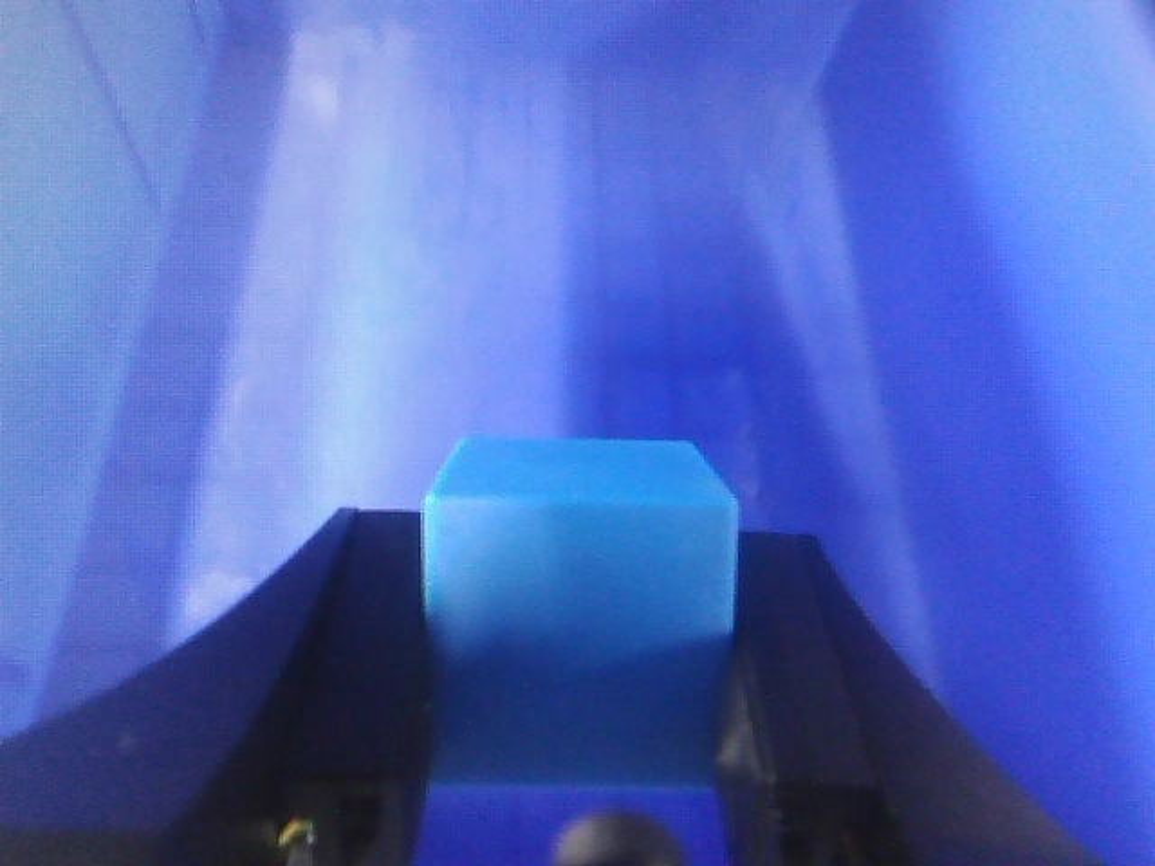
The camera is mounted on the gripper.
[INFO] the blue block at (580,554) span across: 3.3 centimeters
